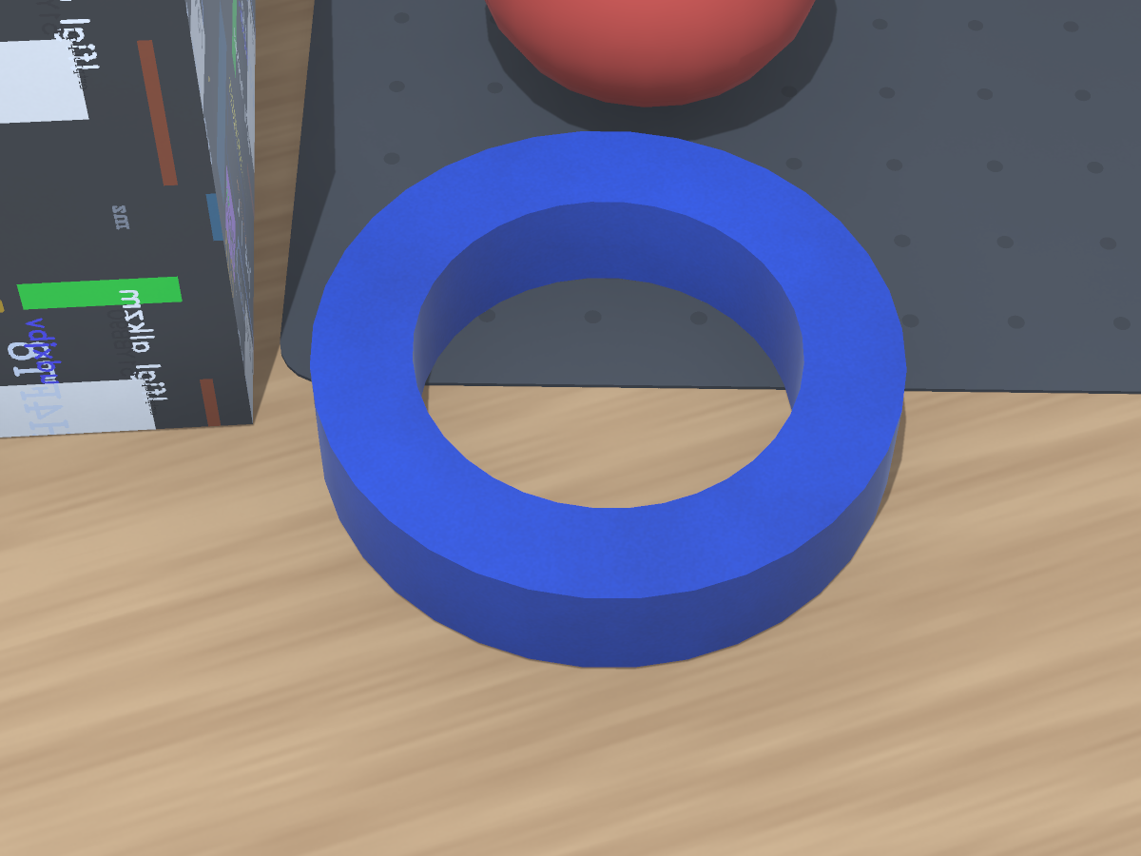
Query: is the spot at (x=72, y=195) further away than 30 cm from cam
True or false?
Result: True.
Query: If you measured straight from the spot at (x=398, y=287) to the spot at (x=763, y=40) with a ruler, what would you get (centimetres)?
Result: 9.7 cm.
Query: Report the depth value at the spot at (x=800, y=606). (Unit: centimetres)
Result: 45.2 cm.
